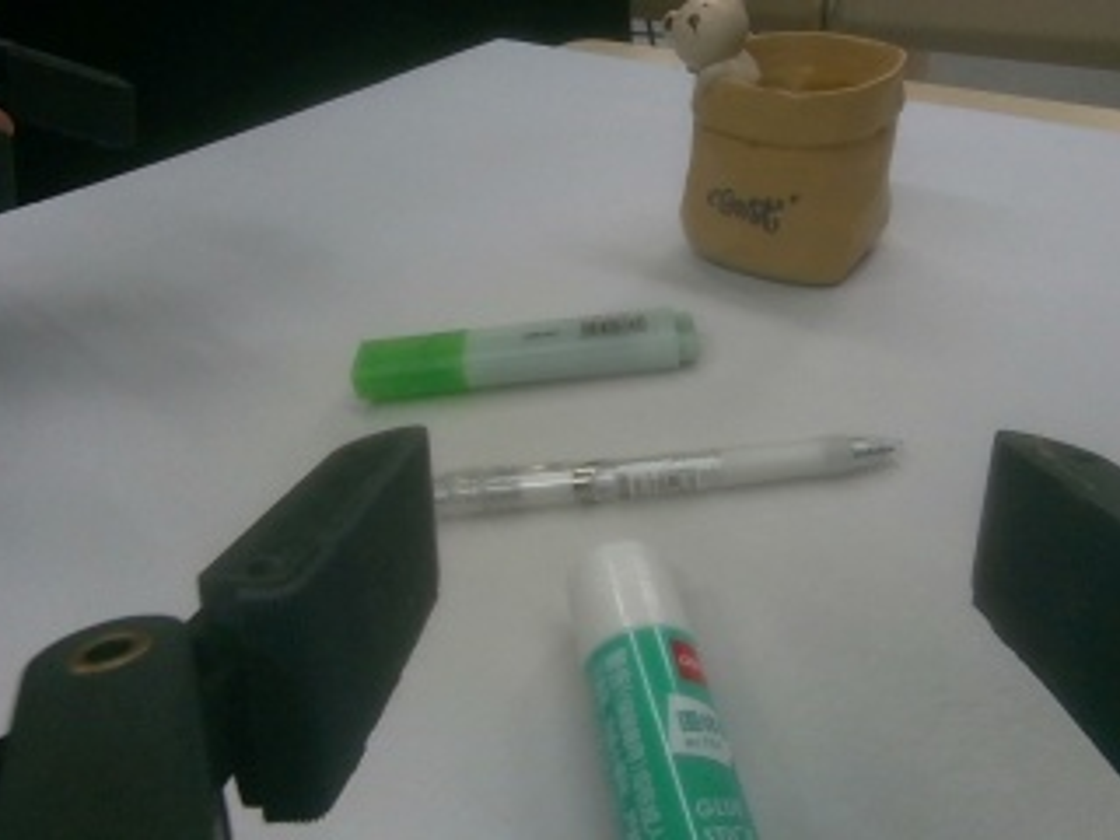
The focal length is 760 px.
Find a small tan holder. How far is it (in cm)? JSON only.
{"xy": [792, 131], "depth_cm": 27.0}
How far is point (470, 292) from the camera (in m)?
0.329
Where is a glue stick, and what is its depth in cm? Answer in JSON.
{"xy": [670, 761], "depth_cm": 13.9}
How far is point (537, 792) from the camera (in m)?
0.164
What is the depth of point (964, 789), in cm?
15.7
